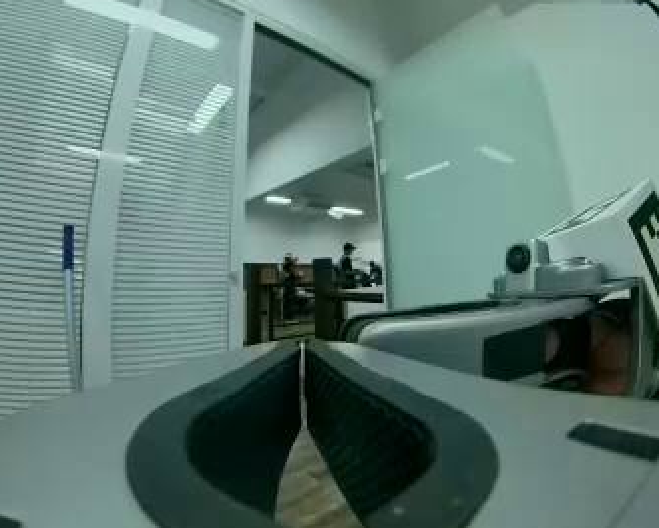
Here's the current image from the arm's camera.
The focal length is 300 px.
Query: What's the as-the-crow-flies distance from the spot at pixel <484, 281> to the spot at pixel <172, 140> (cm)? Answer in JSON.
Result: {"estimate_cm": 149}
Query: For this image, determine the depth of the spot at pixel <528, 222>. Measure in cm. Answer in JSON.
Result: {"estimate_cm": 122}
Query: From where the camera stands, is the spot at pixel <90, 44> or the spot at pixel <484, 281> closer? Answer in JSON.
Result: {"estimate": "spot at pixel <90, 44>"}
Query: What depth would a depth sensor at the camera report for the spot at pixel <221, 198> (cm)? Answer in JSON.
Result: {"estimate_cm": 109}
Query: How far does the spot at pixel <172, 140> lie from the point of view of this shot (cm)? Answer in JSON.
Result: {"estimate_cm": 95}
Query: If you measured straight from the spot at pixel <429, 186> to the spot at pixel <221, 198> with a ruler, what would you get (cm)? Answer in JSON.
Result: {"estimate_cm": 109}
